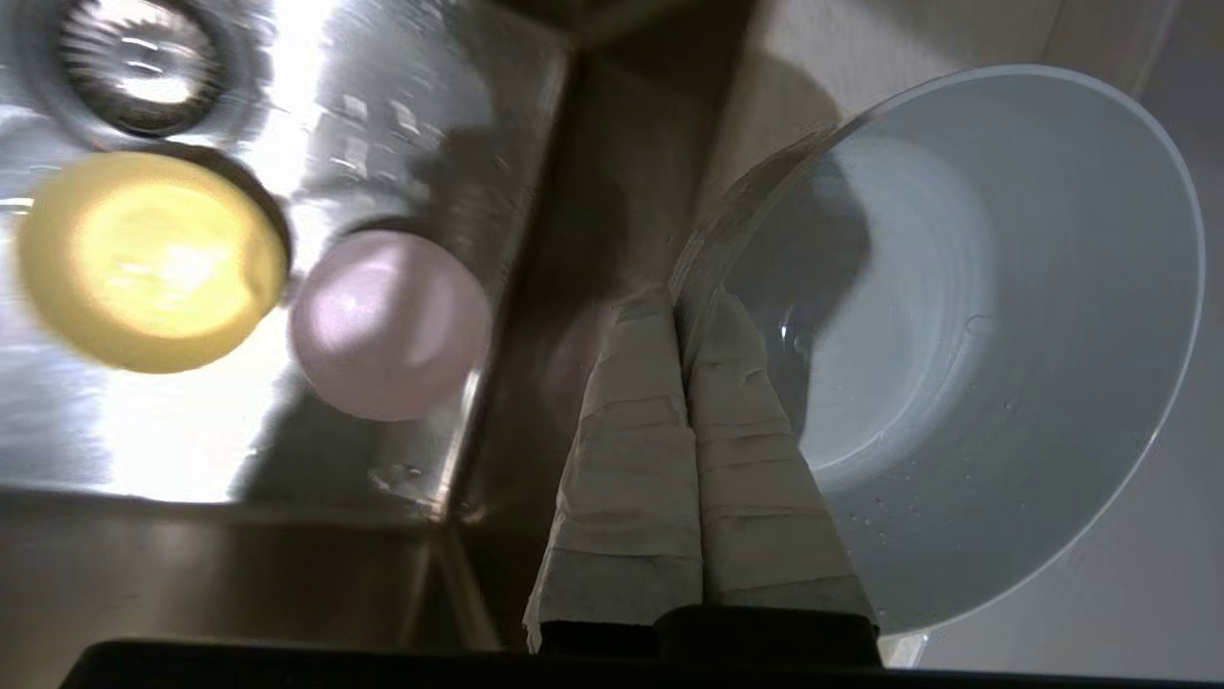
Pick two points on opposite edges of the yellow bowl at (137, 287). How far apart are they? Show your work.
Real size ≈ 12.6 cm
Edges: (105, 361), (192, 164)
Size in the image = sqrt((192 - 105)^2 + (361 - 164)^2) = 215 px
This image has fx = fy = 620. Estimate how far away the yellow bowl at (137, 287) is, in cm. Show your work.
Depth = focal length * real size / size in the image = 620 * 12.6 / 215 = 36.3 cm
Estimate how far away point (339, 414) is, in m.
0.448
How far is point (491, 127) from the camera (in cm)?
45.2
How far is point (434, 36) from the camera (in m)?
0.423
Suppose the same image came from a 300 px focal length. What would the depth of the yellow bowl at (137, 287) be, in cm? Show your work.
Depth = focal length * real size / size in the image = 300 * 12.6 / 215 = 17.6 cm
